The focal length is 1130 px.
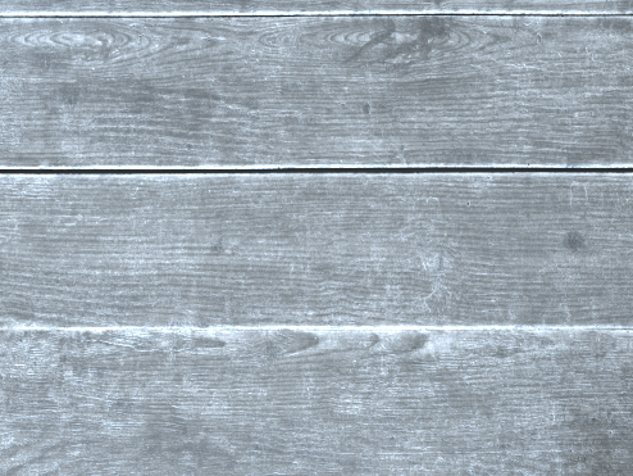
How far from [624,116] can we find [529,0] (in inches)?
6.5

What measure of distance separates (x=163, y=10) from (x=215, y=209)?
230 millimetres

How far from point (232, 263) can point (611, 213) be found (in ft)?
1.37

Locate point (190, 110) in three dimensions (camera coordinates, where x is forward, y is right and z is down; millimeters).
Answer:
(1251, -139, -141)

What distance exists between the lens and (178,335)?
1.24 meters

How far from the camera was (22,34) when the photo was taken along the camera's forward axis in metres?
1.27

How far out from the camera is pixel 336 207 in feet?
4.05

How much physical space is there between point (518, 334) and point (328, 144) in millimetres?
291

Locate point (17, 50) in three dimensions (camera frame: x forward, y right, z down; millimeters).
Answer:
(1266, -331, -208)

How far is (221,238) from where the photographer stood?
1243 millimetres

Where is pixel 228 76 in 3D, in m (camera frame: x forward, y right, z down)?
(1.25, -0.10, -0.18)

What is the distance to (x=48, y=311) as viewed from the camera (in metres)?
1.25

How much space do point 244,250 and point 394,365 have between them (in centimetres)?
20

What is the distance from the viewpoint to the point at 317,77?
124 cm

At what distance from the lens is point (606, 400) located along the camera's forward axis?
1205 millimetres

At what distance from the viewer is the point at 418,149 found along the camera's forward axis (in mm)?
1231

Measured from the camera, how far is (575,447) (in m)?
1.21

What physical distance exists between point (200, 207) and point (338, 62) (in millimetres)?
220
